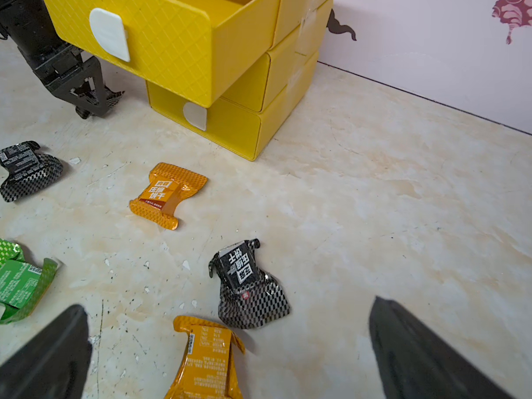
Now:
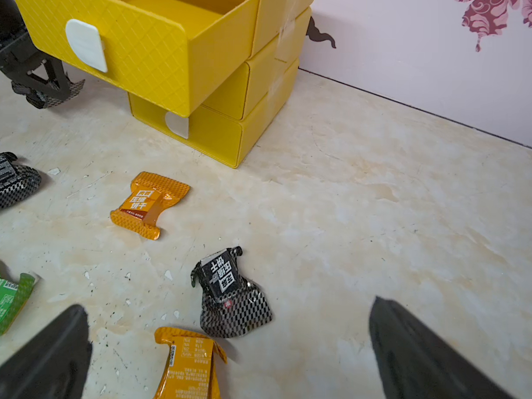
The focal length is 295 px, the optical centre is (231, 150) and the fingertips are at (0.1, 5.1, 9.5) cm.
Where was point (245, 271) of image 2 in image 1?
[263, 264]
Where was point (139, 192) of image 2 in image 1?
[157, 182]
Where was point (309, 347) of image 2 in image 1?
[327, 341]
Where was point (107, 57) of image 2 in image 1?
[129, 46]
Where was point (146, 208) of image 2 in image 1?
[164, 198]
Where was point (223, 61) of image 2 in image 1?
[245, 50]
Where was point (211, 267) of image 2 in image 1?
[228, 258]
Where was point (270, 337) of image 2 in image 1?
[288, 330]
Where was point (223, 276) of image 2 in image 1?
[240, 267]
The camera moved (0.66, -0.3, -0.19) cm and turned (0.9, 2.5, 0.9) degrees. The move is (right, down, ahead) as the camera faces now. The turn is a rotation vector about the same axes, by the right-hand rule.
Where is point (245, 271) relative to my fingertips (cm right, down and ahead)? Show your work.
Same point in image 1: (263, 264)
Lens distortion: small
Corrected for the turn = (263, 264) rotated by (-0.9, -2.5, -0.9) degrees = (252, 268)
Parallax in x = 252 - 245 = 7 px, too small to triangulate
Depth by eye ≈ 30.8 cm
Right of the camera ≈ 1.5 cm
Down from the camera ≈ 11.8 cm
From the fingertips = (right, down, depth) - fingertips = (1.5, 11.8, 30.8) - (0.1, 5.1, 9.5) = (1.4, 6.7, 21.3) cm
Would the fingertips close on that exact spot? no
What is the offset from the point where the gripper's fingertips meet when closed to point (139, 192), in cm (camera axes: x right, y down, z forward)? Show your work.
Same point in image 1: (157, 182)
Lens distortion: small
Corrected for the turn = (157, 182) rotated by (-0.9, -2.5, -0.9) degrees = (144, 188)
Parallax in x = 144 - 139 = 5 px, too small to triangulate
Depth by eye ≈ 34.1 cm
Right of the camera ≈ -10.7 cm
Down from the camera ≈ 4.5 cm
From the fingertips = (right, down, depth) - fingertips = (-10.7, 4.5, 34.1) - (0.1, 5.1, 9.5) = (-10.8, -0.6, 24.6) cm
Would the fingertips close on that exact spot? no
